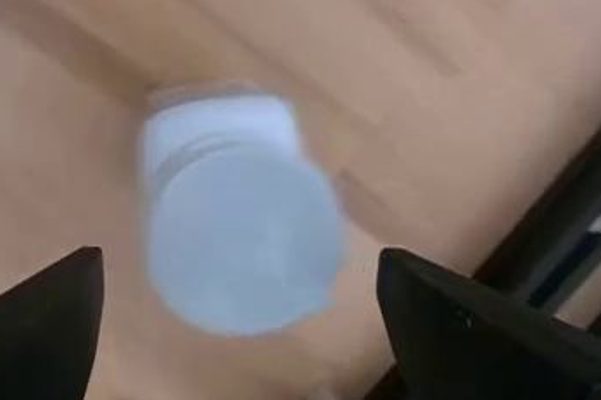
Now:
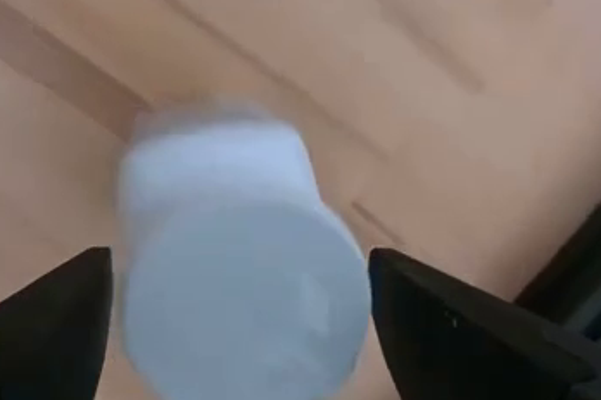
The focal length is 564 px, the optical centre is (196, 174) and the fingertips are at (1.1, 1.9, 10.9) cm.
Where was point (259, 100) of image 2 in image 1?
[259, 80]
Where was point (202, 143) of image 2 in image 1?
[212, 110]
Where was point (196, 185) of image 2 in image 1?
[208, 142]
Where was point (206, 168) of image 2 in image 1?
[216, 129]
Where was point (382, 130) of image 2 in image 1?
[369, 107]
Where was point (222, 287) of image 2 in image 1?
[231, 221]
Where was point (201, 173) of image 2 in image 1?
[207, 136]
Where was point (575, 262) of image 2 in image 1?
[536, 226]
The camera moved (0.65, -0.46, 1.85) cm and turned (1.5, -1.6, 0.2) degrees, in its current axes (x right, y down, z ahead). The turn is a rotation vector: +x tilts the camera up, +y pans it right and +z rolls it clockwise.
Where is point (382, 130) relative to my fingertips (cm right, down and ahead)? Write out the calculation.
Same point in image 1: (369, 107)
Lens distortion: small
Without the rotation = (369, 107) rotated by (-1.5, 1.6, -0.2) degrees = (386, 121)
Shift in y = 121 - 130 = -9 px, too small to triangulate
Depth by eye ≈ 16.9 cm
Right of the camera = (x - centre x) · depth / focal length = (382 - 196) · 16.9 / 564 = 5.6 cm
Down from the camera = (y - centre y) · depth / focal length = (130 - 174) · 16.9 / 564 = -1.3 cm
From the fingertips = (right, down, depth) - fingertips = (5.6, -1.3, 16.9) - (1.1, 1.9, 10.9) = (4.5, -3.2, 6.0) cm
If I closed now, would that point be between the fingertips? no
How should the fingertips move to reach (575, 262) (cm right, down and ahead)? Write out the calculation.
Same point in image 1: (536, 226)
Lens distortion: small
Without the rotation = (536, 226) rotated by (-1.5, 1.6, -0.2) degrees = (559, 241)
Shift in y = 241 - 262 = -21 px
Pixels from centre = 241 - 174 = 67 px
Depth = (focal length · move down - pixels from centre · move ahead) / shift = (564 · (-0.46) - 67 · 1.85) / (-21) = (-259.44 - 123.95) / (-21) = -383.39 / (-21) = 18.3 cm
Right of the camera ≈ 12.5 cm
Down from the camera ≈ 2.9 cm
From the fingertips = (right, down, depth) - fingertips = (12.5, 2.9, 18.3) - (1.1, 1.9, 10.9) = (11.4, 1.0, 7.4) cm
If I closed now, would that point be between the fingertips? no
